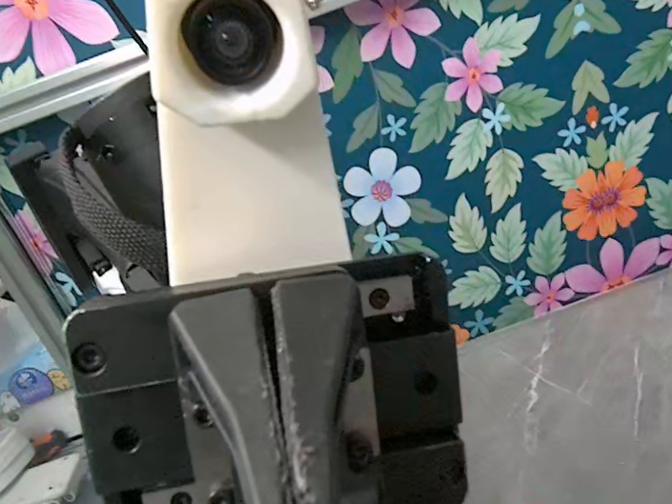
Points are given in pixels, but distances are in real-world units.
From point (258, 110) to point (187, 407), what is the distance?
0.07 metres

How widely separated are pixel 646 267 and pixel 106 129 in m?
0.75

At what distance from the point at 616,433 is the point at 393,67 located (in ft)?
1.34

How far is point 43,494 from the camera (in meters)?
0.73

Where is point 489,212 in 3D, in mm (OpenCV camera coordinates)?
(189, -41, 760)

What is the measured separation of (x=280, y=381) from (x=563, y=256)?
718 millimetres

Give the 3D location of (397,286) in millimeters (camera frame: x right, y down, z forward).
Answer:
(19, 10, 183)

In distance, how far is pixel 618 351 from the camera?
2.105 ft

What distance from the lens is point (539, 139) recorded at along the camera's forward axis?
28.74 inches

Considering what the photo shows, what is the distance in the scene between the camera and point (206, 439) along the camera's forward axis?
147 millimetres

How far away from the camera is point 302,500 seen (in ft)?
0.37

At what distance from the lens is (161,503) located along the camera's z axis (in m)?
0.17

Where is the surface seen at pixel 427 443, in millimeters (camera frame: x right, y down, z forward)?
(27, 51, 177)

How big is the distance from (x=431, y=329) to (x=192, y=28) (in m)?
0.10

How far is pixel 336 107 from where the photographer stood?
70.1cm

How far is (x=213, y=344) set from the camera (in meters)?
0.14

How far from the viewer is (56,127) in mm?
678
